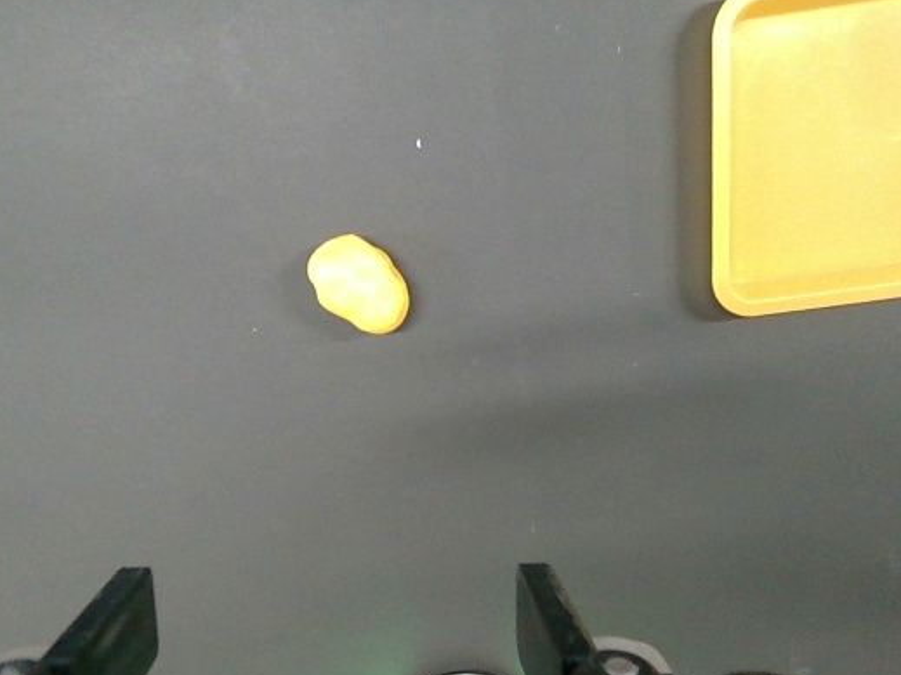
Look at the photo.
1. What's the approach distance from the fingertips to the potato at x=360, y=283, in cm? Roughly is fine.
40
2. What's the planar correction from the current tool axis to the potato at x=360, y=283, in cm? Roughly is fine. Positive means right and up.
(-1, 9)
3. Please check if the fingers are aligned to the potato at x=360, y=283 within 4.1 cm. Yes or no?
no
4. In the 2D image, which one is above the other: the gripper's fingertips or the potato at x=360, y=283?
the potato at x=360, y=283
